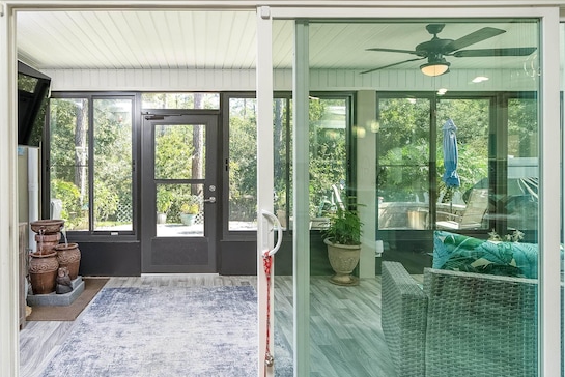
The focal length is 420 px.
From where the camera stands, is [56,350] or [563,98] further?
[56,350]

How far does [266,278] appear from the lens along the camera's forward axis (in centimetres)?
160

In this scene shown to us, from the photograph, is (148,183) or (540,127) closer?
(540,127)

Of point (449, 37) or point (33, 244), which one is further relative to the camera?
point (33, 244)

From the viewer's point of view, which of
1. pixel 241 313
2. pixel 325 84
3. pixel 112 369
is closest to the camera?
pixel 325 84

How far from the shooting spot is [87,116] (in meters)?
5.21

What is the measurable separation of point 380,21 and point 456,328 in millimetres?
1221

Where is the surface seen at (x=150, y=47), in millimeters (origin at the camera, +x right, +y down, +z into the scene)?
(-1375, -1476, 4306)

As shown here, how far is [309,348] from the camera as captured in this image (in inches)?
63.2

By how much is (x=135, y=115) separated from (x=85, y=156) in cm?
82

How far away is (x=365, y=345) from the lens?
1.62 meters

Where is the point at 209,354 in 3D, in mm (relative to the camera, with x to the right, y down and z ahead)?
(-529, 1211, 3006)

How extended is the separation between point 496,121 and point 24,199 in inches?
201

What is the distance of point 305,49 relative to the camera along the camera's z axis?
1590 mm

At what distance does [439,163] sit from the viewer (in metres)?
1.63

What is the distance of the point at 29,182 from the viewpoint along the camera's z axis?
195 inches

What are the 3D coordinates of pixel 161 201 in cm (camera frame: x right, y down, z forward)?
(-158, 17, 538)

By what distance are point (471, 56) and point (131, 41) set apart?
11.4 feet

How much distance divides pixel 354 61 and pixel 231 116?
3964 millimetres

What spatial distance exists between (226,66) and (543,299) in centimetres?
447

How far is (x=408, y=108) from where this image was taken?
161cm

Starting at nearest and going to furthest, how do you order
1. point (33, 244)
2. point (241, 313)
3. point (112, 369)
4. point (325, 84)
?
point (325, 84) < point (112, 369) < point (241, 313) < point (33, 244)

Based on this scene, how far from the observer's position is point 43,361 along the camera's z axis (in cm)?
283
